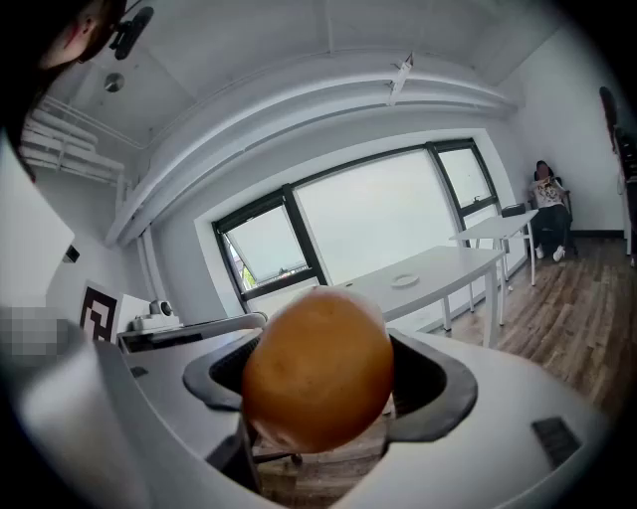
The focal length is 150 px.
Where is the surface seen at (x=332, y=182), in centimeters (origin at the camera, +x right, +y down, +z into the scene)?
(11.4, -69.3, 138.3)

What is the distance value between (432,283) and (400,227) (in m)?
0.979

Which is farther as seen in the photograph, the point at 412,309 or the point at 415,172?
the point at 415,172

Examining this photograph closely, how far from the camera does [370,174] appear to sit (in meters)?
1.354

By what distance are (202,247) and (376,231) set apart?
1.630 m

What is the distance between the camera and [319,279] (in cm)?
137.4

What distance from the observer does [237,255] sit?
1596 mm

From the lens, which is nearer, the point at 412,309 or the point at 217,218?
the point at 412,309

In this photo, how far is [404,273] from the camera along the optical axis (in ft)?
2.516

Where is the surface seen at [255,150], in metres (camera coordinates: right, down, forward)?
(-0.518, -0.810, 0.993)

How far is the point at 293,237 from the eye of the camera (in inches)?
60.79

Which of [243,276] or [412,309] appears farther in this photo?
[243,276]

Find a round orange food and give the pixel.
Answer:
(319, 370)

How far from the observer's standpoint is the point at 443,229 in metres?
1.345

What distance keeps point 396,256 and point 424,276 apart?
81.1 centimetres

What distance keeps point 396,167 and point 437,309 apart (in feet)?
4.881

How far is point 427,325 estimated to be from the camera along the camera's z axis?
42.97 inches

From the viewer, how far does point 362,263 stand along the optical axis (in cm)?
142.8
